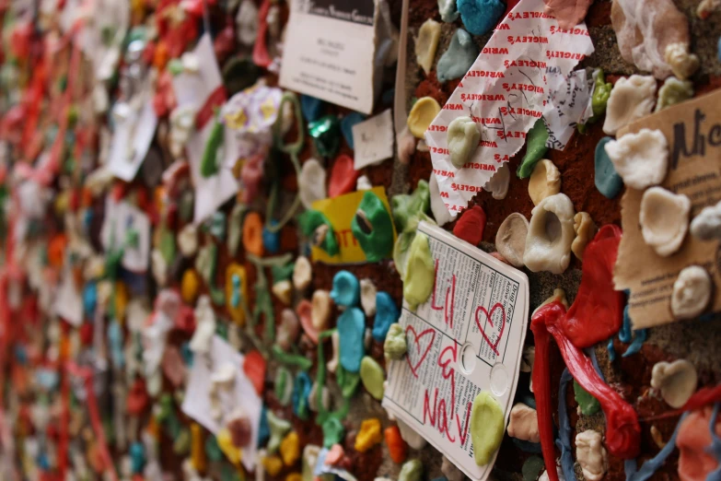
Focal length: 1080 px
<question>Which is at a greater distance from the camera, the cardboard sign at pixel 343,226 or the crumpled paper scrap at pixel 566,106?</question>
<answer>cardboard sign</answer>
<question>How far away does the red gum ribbon at pixel 597,293 sit from the point where this was shot, in m? Just the number.</question>
<answer>0.409</answer>
<question>What distance separates the red gum ribbon at pixel 597,293 from the crumpled paper scrap at pixel 566,106, in m? Just the number.</question>
<answer>0.073</answer>
<question>depth of the spot at pixel 516,17
Answer in m. Just the number.</question>
<answer>0.428</answer>
<question>Say the depth of the spot at pixel 553,346. Answer in m. Just the number.</question>
<answer>0.428</answer>
